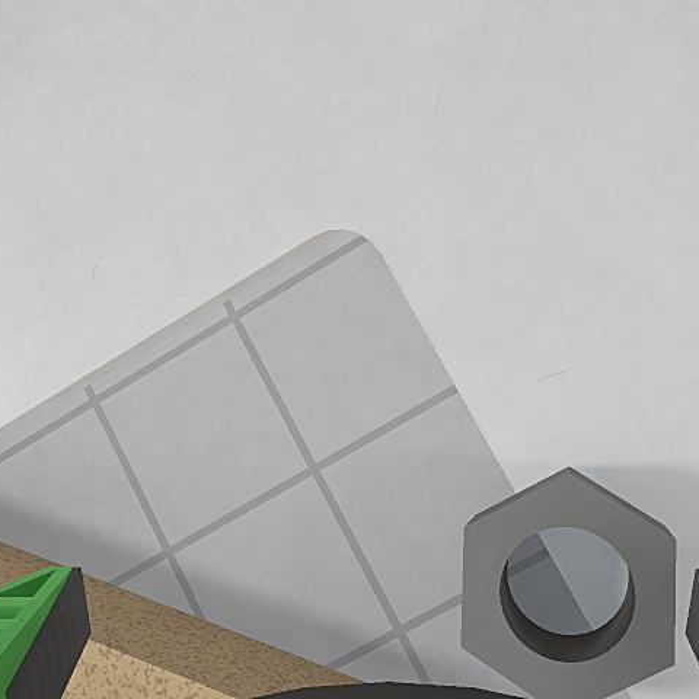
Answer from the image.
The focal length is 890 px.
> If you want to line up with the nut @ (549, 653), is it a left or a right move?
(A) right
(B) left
(A)
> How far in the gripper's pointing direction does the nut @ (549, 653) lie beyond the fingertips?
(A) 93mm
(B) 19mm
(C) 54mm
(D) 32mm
(D)
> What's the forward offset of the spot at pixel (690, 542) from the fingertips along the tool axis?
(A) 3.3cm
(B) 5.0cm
(B)
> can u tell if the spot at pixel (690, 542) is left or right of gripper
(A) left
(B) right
(B)
